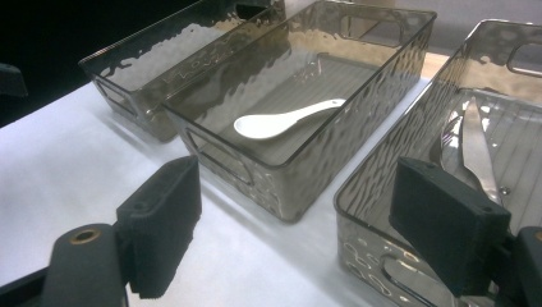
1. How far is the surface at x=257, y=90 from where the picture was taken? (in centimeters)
About 35.3 cm.
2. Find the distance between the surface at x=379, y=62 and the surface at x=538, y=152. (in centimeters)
About 19.8 cm.
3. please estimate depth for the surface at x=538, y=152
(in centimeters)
About 24.1 cm.
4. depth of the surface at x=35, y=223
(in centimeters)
About 28.5 cm.
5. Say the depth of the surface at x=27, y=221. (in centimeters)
About 28.8 cm.
